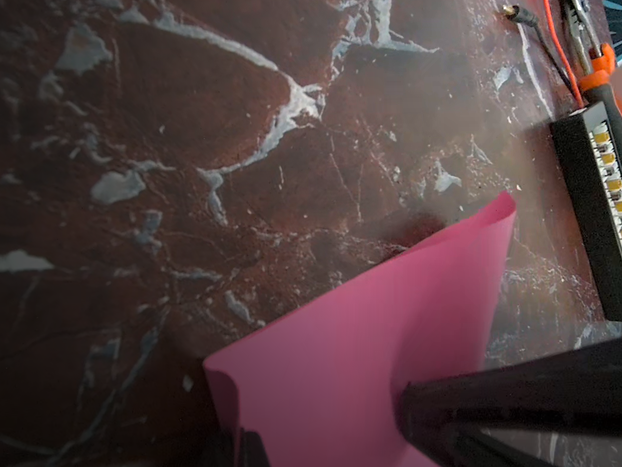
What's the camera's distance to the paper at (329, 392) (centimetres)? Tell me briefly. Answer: It's 12.6 cm away.
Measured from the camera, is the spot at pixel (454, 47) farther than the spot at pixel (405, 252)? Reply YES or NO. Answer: YES.
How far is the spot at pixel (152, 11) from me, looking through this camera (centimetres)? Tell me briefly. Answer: Around 10.1 cm.
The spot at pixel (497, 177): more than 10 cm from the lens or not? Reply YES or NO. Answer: YES.
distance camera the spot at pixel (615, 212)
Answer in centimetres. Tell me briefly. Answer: Roughly 33.5 cm.
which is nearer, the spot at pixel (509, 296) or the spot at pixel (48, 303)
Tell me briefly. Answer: The spot at pixel (48, 303), I think.
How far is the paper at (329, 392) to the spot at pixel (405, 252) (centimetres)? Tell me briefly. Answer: Best guess: 6.6 cm.
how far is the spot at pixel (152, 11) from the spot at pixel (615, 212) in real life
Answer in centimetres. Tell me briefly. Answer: Somewhere around 34.9 cm.
